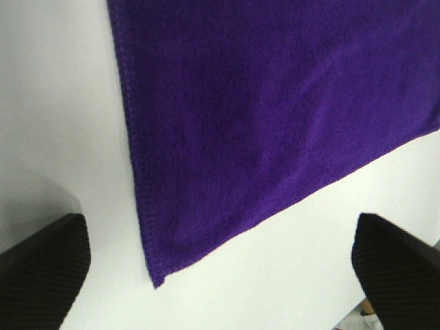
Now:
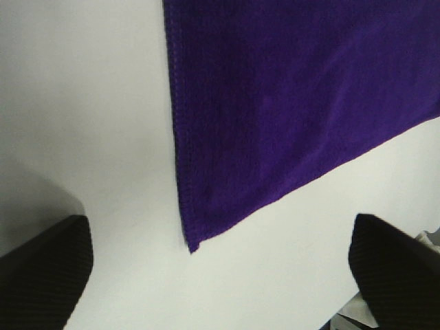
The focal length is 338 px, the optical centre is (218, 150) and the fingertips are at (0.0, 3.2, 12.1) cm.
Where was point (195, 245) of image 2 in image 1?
[160, 279]
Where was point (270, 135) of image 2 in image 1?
[242, 161]
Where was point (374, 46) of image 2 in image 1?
[357, 65]
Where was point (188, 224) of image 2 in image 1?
[151, 258]
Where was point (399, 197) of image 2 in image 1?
[394, 213]
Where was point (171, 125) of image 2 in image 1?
[128, 154]
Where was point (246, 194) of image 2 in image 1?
[218, 223]
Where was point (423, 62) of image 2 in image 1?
[412, 80]
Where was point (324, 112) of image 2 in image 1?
[302, 134]
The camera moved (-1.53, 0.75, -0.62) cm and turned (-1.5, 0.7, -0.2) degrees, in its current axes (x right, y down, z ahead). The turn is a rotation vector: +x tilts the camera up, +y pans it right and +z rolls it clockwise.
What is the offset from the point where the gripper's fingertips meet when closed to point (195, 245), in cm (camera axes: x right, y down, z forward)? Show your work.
In image 1: (160, 279)
Lens distortion: small
Without the rotation = (160, 279) rotated by (1.5, -0.7, 0.2) degrees = (156, 269)
Disparity in x = 156 − 195 = -39 px
Pixels from centre = 156 − 218 = -62 px
Depth = (focal length × move right − pixels from centre × move ahead) ÷ disparity = (338 × (-1.53) − (-62) × (-0.62)) ÷ (-39) = (-517.14 − 38.44) ÷ (-39) = -555.58 ÷ (-39) = 14.2 cm
Right of the camera = (x − centre x) × depth ÷ focal length = (195 − 218) × 14.2 ÷ 338 = -1.0 cm
Down from the camera = (y − centre y) × depth ÷ focal length = (245 − 150) × 14.2 ÷ 338 = 4.0 cm
From the fingertips = (right, down, depth) − fingertips = (-1.0, 4.0, 14.2) − (0.0, 3.2, 12.1) = (-1.0, 0.8, 2.1) cm
Between the fingers? no
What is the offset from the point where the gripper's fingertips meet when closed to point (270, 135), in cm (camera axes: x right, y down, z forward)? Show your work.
In image 1: (242, 161)
Lens distortion: small
Without the rotation = (242, 161) rotated by (1.5, -0.7, 0.2) degrees = (238, 152)
Disparity in x = 238 − 270 = -32 px
Pixels from centre = 238 − 218 = 20 px
Depth = (focal length × move right − pixels from centre × move ahead) ÷ disparity = (338 × (-1.53) − 20 × (-0.62)) ÷ (-32) = (-517.14 − (-12.4)) ÷ (-32) = -504.74 ÷ (-32) = 15.8 cm
Right of the camera = (x − centre x) × depth ÷ focal length = (270 − 218) × 15.8 ÷ 338 = 2.4 cm
Down from the camera = (y − centre y) × depth ÷ focal length = (135 − 150) × 15.8 ÷ 338 = -0.7 cm
From the fingertips = (right, down, depth) − fingertips = (2.4, -0.7, 15.8) − (0.0, 3.2, 12.1) = (2.4, -3.9, 3.7) cm
Between the fingers? no
